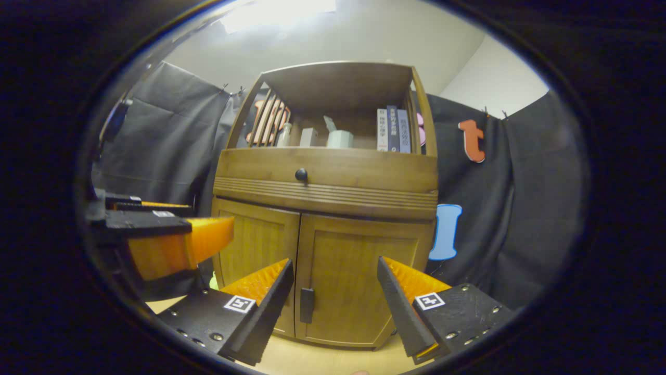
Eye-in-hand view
What's the camera depth reading for pixel (437, 267) in centimetres? Digits only. 51.8
What's the camera depth reading for pixel (455, 259) in centimetres? Digits only. 50.4
What's the camera depth reading for pixel (437, 270) in centimetres? Digits only. 51.6
What's the camera depth reading for pixel (454, 255) in centimetres? Digits only. 50.8
What's the camera depth reading for pixel (463, 264) in centimetres? Digits only. 48.2
What's the camera depth reading for pixel (464, 236) in centimetres? Digits only. 51.4
Not the pixel distance, the real one: how far is pixel (455, 278) from pixel (437, 267) in centimetres? Digits only. 12.2
